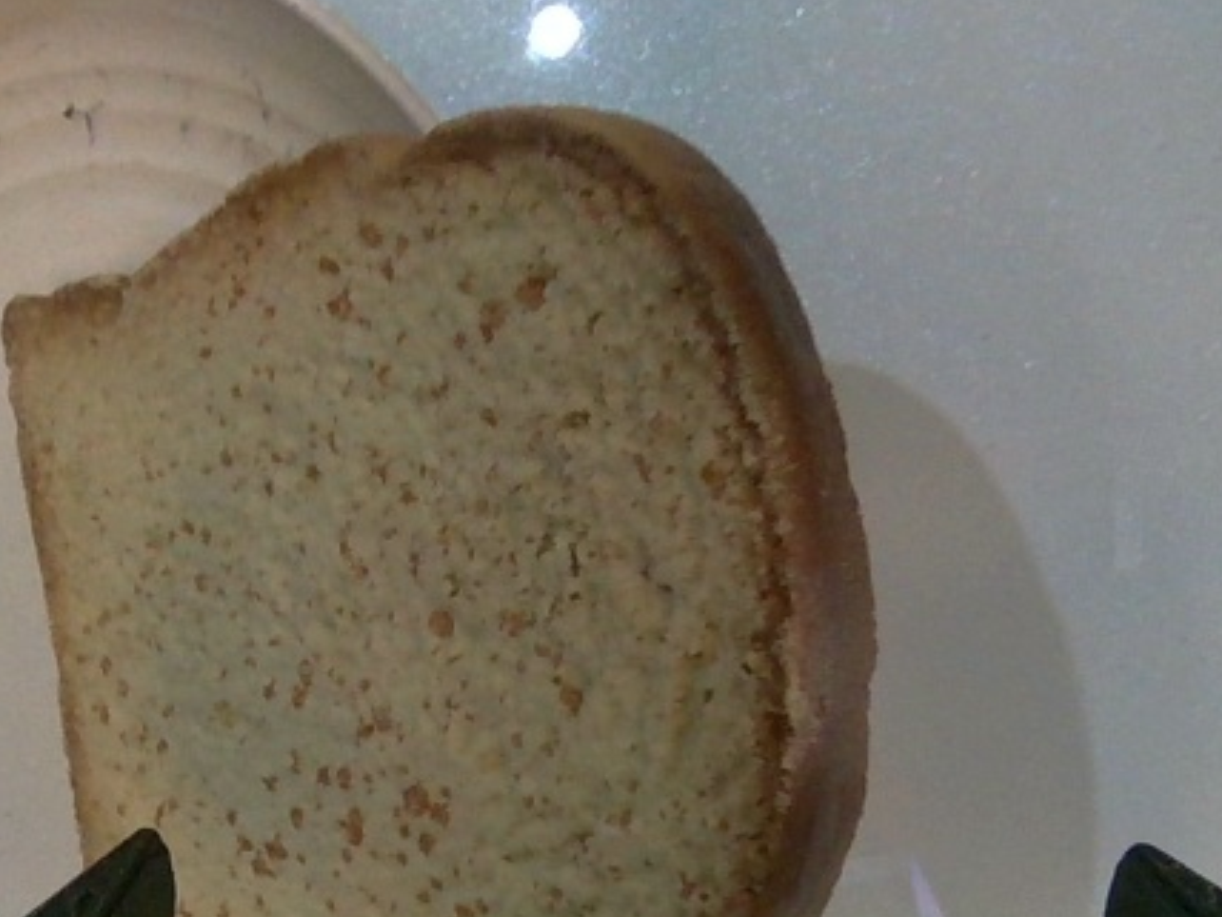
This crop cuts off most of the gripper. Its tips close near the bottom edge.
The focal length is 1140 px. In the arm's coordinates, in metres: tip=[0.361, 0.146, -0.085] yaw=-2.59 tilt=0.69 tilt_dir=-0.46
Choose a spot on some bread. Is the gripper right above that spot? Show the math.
Bread: at (452, 561)
Going straight down, the gripper lands at: (679, 857)
Error right in the picture ~ -0.029 m
Error up in the picture ~ 0.031 m
Picture right, in the arm's axes = (cos(yaw), sin(yaw)) = (cos(-2.59), sin(-2.59)) = (-0.852, -0.524)
Picture up, in the arm's axes = (-sin(yaw), cos(yaw)) = (0.524, -0.852)
Move = error right * picture right + error up * picture up = -0.029 * (-0.852, -0.524) + 0.031 * (0.524, -0.852) = (0.041, -0.011) m
Goal = tip + move = (0.361, 0.146) + (0.041, -0.011) = (0.402, 0.135) m
Length of the move = sqrt(0.041**2 + (-0.011)**2) = 0.042 m
Lined up (within 0.02 m)? 0.042 >= 0.02, so no
